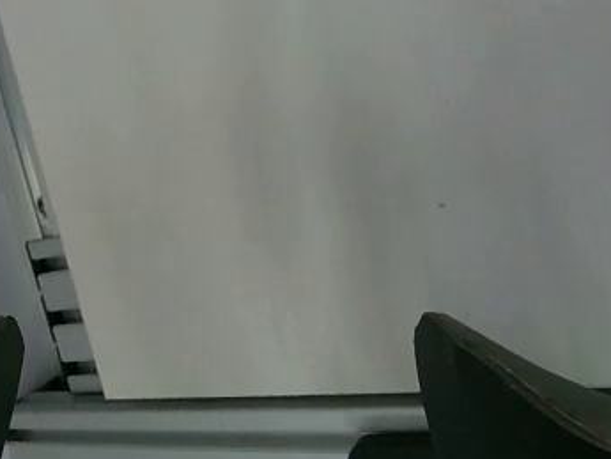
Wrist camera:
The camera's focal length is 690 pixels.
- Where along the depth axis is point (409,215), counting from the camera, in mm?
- In camera coordinates, point (409,215) has a depth of 259 mm.
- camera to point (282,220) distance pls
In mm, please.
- The estimated depth of point (282,220) from the camera is 279 mm.
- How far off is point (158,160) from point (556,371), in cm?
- The vector from point (556,371) to point (158,160) has a length of 17.5 cm.
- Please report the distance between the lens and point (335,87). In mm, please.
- The distance between the lens and point (335,87) is 258 mm.
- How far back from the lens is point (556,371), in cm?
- The camera is separated from point (556,371) by 25.3 cm.
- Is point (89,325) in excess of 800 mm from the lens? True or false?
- false
